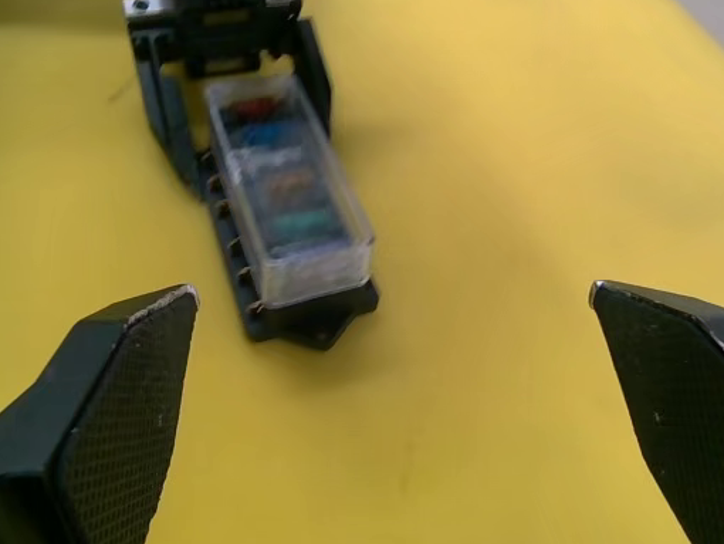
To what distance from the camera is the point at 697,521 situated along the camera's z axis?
76 mm

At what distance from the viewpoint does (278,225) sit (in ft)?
0.614

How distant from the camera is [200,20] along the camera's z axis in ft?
0.747

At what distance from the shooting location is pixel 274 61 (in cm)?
27.0

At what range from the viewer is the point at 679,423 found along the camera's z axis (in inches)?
3.12

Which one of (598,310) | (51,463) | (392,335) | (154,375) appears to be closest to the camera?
(51,463)

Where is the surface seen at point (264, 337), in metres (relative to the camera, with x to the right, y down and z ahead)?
(-0.034, 0.023, 0.196)

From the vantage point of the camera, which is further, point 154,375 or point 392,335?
point 392,335

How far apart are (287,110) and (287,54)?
4.4cm

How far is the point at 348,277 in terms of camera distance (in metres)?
0.186

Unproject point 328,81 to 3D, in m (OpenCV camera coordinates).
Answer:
(-0.015, -0.082, 0.241)

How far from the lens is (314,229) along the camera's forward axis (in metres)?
0.188

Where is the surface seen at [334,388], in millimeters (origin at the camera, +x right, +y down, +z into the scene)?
(-10, 40, 193)

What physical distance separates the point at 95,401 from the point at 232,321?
0.140 metres

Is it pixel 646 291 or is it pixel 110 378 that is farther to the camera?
pixel 646 291

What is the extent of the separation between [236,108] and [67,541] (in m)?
0.187

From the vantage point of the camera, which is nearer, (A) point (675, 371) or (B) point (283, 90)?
(A) point (675, 371)

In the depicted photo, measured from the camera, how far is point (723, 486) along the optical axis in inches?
2.78

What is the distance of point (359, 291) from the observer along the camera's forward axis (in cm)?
19.7

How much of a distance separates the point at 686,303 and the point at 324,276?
4.55 inches

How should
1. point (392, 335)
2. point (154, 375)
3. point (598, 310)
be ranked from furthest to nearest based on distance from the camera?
point (392, 335), point (598, 310), point (154, 375)

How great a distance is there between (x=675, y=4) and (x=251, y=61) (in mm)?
337
